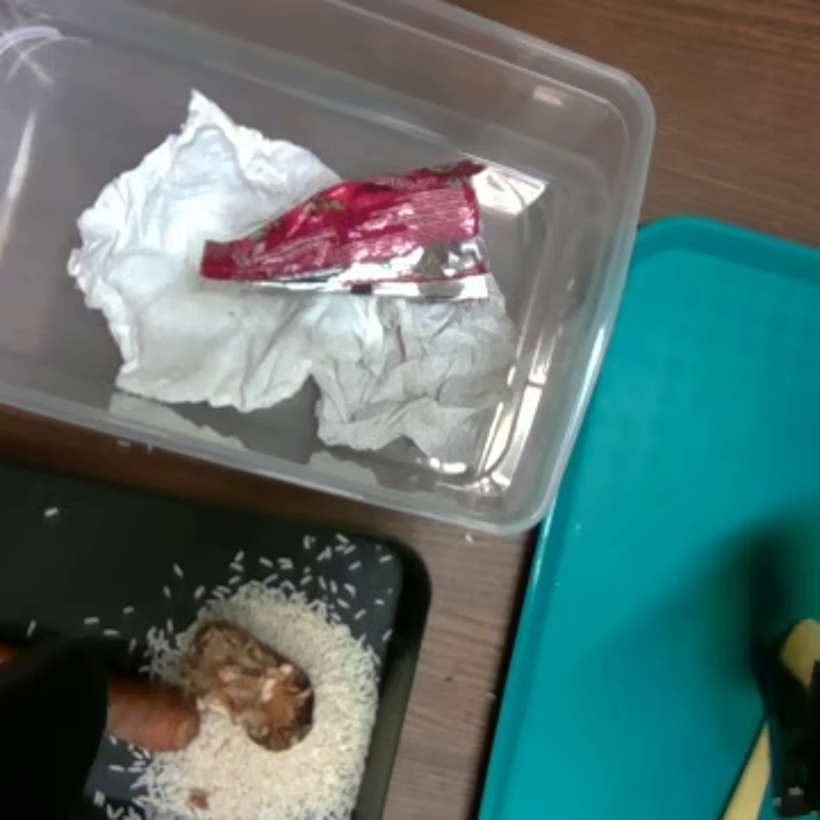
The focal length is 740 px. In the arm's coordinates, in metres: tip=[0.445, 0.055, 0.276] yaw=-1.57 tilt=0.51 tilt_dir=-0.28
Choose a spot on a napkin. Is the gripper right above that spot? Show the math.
Napkin: pixel (222, 308)
Where the gripper would land: (379, 510)
Error right in the image ≈ -0.071 m
Error up in the image ≈ 0.087 m
Image right, in the arm's axes = (cos(yaw), sin(yaw)) = (cos(-1.57), sin(-1.57)) = (0.001, -1.000)
Image up, in the arm's axes = (-sin(yaw), cos(yaw)) = (1.000, 0.001)
Move = error right × image right + error up × image up = -0.071 × (0.001, -1.000) + 0.087 × (1.000, 0.001) = (0.087, 0.071) m
New position = tip + move = (0.445, 0.055) + (0.087, 0.071) = (0.532, 0.126) m
Distance to move = √(0.087² + 0.071²) = 0.112 m
Lined up (within 0.02 m)? 0.112 ≥ 0.02, so no
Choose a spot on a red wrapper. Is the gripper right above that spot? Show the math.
Red wrapper: pixel (345, 228)
Where the gripper would land: (379, 510)
Error right in the image ≈ -0.016 m
Error up in the image ≈ 0.120 m
Image right, in the arm's axes = (cos(yaw), sin(yaw)) = (cos(-1.57), sin(-1.57)) = (0.001, -1.000)
Image up, in the arm's axes = (-sin(yaw), cos(yaw)) = (1.000, 0.001)
Move = error right × image right + error up × image up = -0.016 × (0.001, -1.000) + 0.120 × (1.000, 0.001) = (0.120, 0.016) m
New position = tip + move = (0.445, 0.055) + (0.120, 0.016) = (0.565, 0.071) m
Distance to move = √(0.120² + 0.016²) = 0.121 m
Lined up (within 0.02 m)? 0.121 ≥ 0.02, so no
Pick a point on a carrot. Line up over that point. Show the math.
Carrot: pixel (140, 711)
Where the gripper would land: (379, 510)
Error right in the image ≈ -0.106 m
Error up in the image ≈ -0.098 m
Image right, in the arm's axes = (cos(yaw), sin(yaw)) = (cos(-1.57), sin(-1.57)) = (0.001, -1.000)
Image up, in the arm's axes = (-sin(yaw), cos(yaw)) = (1.000, 0.001)
Move = error right × image right + error up × image up = -0.106 × (0.001, -1.000) + (-0.098) × (1.000, 0.001) = (-0.098, 0.106) m
New position = tip + move = (0.445, 0.055) + (-0.098, 0.106) = (0.347, 0.161) m
Distance to move = √((-0.098)² + 0.106²) = 0.144 m
Lined up to begin with (within 0.02 m)? 0.144 ≥ 0.02, so no
